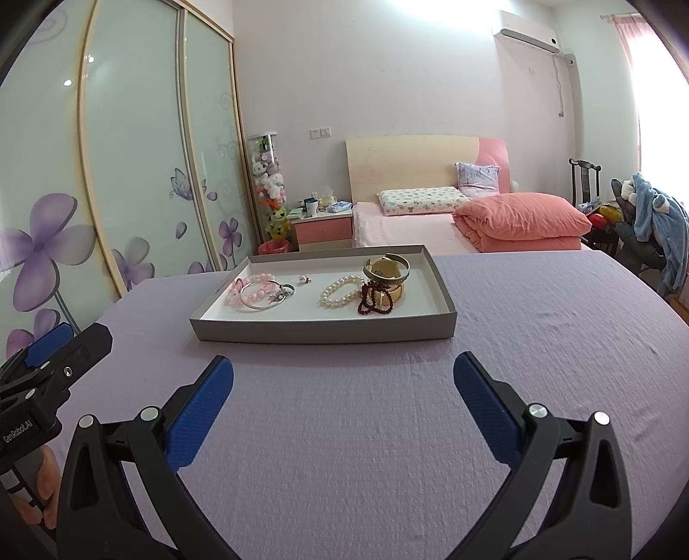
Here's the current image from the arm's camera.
<question>distance from camera to point (267, 387)?</question>
<answer>I'd estimate 24 cm.</answer>
<question>Estimate the distance between the camera and point (258, 178).</question>
<answer>Around 193 cm.</answer>
<question>What distance is point (447, 250) from the camera at?</question>
<answer>120 cm.</answer>
<question>Distance of point (501, 248) from the lens?</question>
<answer>About 107 cm.</answer>
<question>is point (451, 432) more distant from the lens than point (260, 160)
Reply YES or NO.</question>
<answer>NO</answer>
